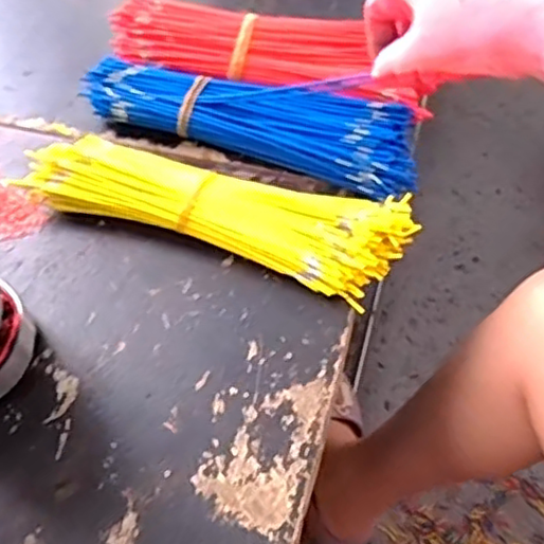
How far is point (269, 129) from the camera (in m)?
0.51
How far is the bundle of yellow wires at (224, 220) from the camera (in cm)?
47.9
